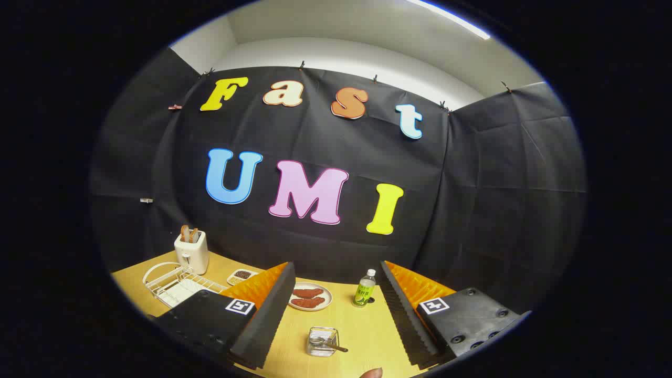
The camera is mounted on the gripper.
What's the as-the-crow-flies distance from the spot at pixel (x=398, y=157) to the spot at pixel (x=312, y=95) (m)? Roughly 0.626 meters
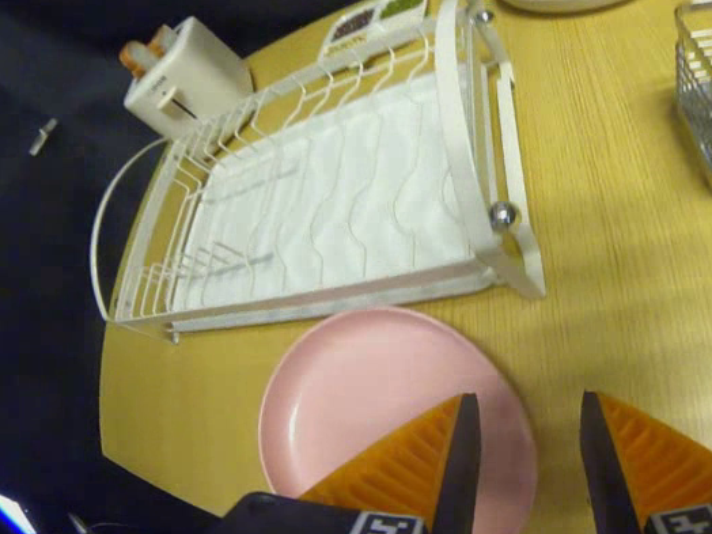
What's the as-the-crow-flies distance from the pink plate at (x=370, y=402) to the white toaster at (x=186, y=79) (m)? Roughly 0.472 meters
